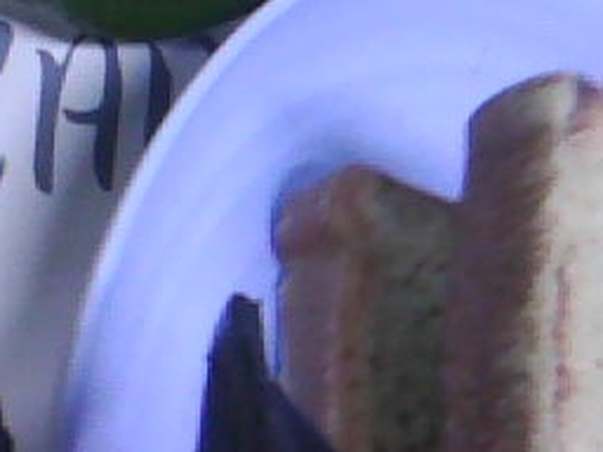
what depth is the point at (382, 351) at 17.3 cm.
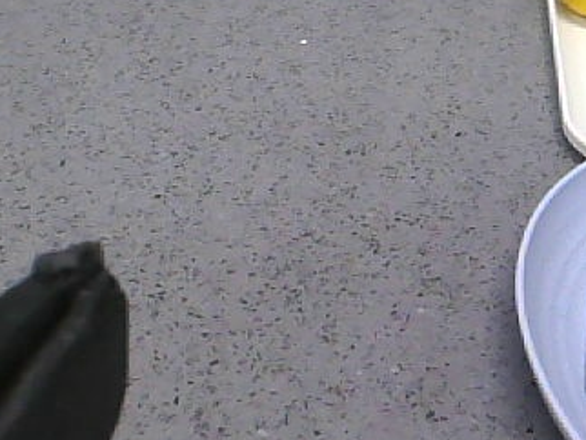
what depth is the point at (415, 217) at 38.4 cm.
